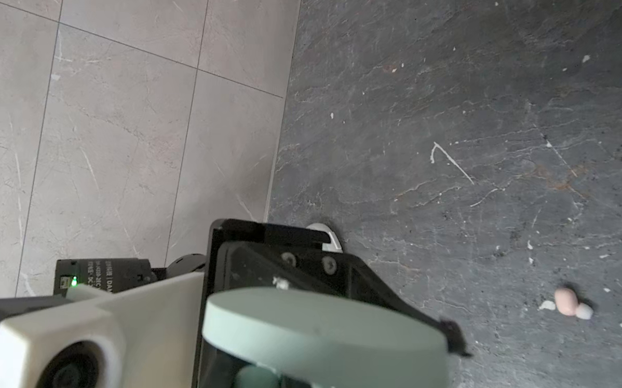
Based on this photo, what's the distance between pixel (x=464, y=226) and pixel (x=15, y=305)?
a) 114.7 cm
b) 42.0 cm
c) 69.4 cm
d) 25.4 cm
b
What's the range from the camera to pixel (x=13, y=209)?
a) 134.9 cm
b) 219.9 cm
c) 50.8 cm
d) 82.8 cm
c
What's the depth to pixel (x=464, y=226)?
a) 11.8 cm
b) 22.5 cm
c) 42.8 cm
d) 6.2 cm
c
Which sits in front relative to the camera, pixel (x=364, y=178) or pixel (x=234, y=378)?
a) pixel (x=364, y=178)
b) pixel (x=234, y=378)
b
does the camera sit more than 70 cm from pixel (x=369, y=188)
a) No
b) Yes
a
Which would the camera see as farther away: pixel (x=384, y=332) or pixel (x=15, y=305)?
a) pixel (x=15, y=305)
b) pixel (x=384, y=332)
a
